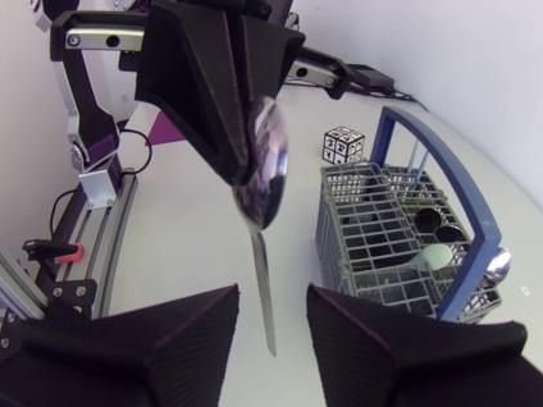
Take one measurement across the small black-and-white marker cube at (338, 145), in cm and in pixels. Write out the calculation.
Actual size ≈ 8.2 cm
Endpoints: (323, 144), (363, 147)
Apparent size = sqrt((363 - 323)^2 + (147 - 144)^2) = 40 px
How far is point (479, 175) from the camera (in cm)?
57.5
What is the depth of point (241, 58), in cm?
10.0
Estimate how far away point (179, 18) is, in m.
0.089
